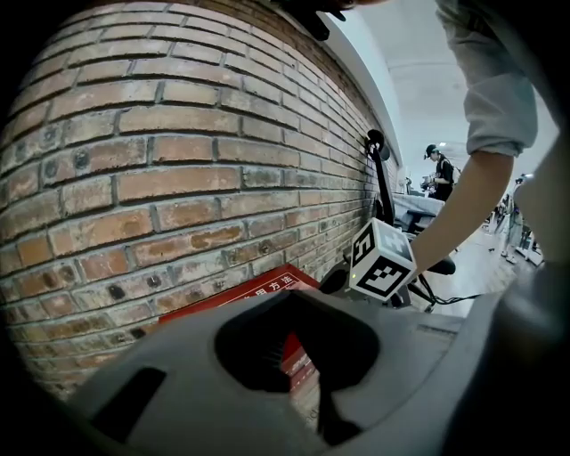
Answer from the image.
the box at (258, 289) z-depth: 29 centimetres
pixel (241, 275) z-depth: 33 centimetres
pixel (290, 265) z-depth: 40 centimetres
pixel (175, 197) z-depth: 20 centimetres
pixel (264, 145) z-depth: 30 centimetres
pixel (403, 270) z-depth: 13 centimetres
